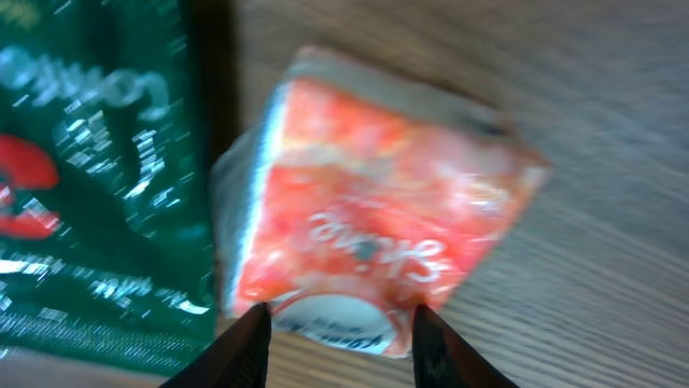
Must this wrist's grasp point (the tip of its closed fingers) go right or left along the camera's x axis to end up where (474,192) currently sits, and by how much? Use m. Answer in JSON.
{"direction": "right", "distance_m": 0.028}

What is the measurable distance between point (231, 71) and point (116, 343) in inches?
3.89

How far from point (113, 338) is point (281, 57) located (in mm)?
107

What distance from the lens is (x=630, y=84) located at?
81mm

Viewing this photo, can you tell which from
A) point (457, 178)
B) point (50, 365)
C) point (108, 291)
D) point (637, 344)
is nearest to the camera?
point (457, 178)

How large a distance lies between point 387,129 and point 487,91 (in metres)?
0.032

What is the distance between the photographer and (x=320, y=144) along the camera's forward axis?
0.073 meters

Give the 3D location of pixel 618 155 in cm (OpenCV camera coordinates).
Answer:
(7.2, -1.0, 9.0)

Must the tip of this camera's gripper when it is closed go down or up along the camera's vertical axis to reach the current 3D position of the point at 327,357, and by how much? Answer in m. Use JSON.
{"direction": "down", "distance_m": 0.035}

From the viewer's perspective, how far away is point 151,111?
7.6cm

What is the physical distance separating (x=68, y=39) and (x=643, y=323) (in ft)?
0.617

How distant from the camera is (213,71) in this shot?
0.285ft

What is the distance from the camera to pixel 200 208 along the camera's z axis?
92 millimetres

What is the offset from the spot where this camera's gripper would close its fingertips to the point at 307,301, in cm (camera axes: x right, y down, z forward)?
(-0.8, -0.7, -0.6)

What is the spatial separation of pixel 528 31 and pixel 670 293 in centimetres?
10.3

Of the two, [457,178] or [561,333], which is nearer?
[457,178]

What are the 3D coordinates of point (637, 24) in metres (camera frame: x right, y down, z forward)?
(0.064, -0.036, 0.074)

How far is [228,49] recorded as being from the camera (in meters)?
0.084

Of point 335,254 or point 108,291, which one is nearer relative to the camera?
point 335,254

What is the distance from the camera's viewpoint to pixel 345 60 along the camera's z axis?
8.1cm

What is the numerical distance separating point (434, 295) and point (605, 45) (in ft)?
0.228

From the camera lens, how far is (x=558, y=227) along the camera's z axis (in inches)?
4.08

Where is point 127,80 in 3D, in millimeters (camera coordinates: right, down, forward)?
(-45, -24, 72)

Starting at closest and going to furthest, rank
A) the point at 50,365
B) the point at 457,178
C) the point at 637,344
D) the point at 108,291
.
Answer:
the point at 457,178
the point at 108,291
the point at 637,344
the point at 50,365

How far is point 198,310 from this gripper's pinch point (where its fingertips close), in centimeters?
4.9

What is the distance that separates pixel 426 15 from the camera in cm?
7.7

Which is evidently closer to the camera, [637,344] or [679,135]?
[679,135]
